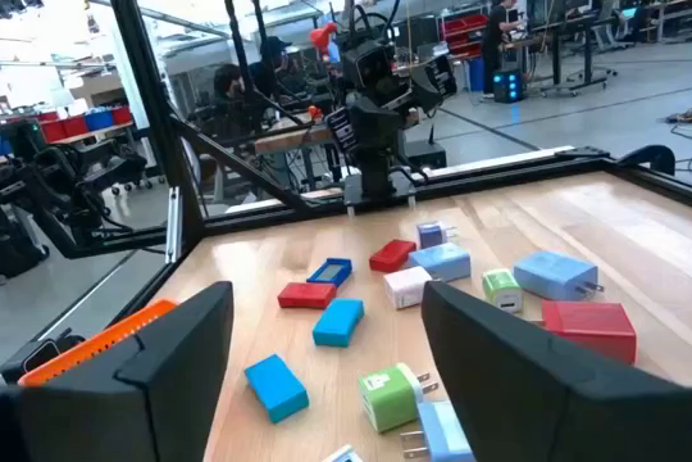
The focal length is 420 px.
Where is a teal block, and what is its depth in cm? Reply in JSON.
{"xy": [337, 320], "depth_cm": 42.0}
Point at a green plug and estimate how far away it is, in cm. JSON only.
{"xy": [391, 394], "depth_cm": 29.2}
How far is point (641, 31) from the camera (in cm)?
568.7
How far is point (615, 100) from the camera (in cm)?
456.8
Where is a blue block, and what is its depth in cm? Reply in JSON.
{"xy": [276, 384], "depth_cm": 35.0}
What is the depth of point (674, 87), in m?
4.382
